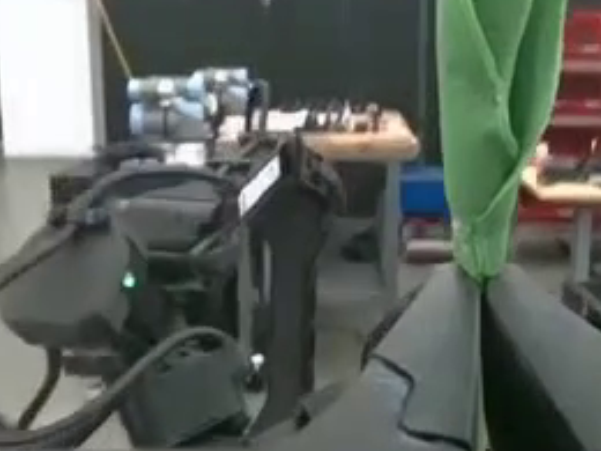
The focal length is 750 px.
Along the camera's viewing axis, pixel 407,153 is 277 cm out.
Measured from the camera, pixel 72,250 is 41 cm away.
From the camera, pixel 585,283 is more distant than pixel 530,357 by 251 cm.
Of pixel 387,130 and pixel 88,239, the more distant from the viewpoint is pixel 387,130.
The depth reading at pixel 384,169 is 284 cm.
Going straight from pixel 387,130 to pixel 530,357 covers 297 cm.
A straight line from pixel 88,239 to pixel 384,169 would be 247 cm long.
